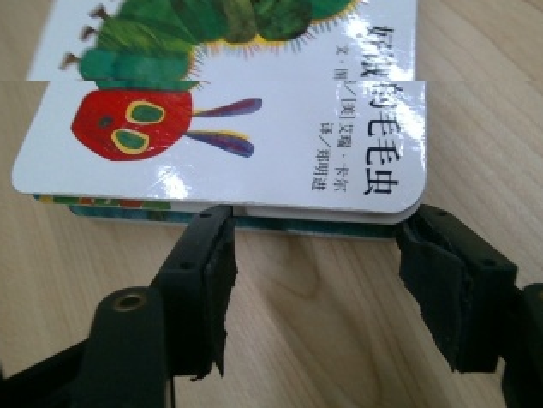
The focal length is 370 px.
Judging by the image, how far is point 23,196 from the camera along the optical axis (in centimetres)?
14.6

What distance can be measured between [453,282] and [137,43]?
11.5 centimetres

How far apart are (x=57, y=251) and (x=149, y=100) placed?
0.212ft

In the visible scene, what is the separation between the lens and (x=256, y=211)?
91 mm

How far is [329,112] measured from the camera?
96 millimetres

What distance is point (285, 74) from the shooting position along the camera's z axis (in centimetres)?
10.1

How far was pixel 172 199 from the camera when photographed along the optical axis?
10.4 cm

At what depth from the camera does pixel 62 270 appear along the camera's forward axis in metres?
0.13

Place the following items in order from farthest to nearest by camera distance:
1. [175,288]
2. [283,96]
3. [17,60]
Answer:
[17,60] → [283,96] → [175,288]

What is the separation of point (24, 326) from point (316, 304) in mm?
101

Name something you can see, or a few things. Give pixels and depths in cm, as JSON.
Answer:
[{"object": "book", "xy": [225, 134], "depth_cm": 9.9}]

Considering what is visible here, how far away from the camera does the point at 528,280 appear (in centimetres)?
10.1

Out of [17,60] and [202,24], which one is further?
[17,60]

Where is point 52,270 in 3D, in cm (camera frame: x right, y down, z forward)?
(-7.8, 2.3, 13.5)

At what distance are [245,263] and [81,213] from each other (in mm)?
63

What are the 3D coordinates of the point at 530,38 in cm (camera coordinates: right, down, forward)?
(8.4, -5.4, 11.7)

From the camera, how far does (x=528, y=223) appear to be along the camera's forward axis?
0.10m

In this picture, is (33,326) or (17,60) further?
(17,60)
